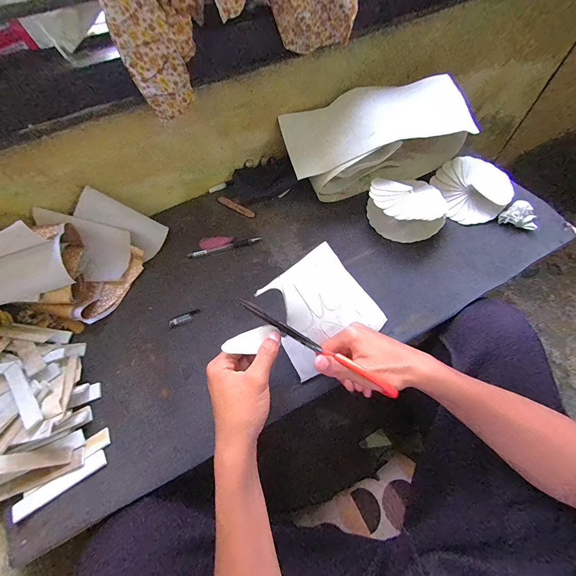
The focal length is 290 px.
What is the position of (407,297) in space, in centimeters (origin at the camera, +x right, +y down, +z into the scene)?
(19.7, 1.5, 47.2)

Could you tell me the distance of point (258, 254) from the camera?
1.706 feet

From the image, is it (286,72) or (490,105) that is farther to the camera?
(490,105)

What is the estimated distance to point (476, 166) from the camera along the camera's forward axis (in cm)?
55.1

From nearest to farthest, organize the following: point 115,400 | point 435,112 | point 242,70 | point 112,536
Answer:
point 112,536 → point 115,400 → point 242,70 → point 435,112

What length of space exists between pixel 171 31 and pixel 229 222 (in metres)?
0.278

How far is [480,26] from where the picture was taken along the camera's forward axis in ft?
2.213

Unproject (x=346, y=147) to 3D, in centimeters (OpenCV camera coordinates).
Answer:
(10.8, -26.0, 53.0)

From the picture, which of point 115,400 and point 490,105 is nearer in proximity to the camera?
point 115,400

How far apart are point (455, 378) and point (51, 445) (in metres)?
0.504

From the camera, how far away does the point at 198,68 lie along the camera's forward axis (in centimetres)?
44.3

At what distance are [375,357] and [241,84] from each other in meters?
0.484

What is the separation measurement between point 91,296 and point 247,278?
26.1cm

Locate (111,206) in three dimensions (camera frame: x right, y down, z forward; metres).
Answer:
(-0.297, -0.137, 0.482)

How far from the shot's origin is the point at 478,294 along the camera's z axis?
465 mm

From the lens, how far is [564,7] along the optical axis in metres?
0.665

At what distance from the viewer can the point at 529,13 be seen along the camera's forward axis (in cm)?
66.9

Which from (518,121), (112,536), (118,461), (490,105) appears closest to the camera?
(112,536)

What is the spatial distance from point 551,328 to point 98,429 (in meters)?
1.191

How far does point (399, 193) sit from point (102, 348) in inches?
21.85

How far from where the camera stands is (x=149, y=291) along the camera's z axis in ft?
1.617

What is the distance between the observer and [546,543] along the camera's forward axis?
37.4 centimetres
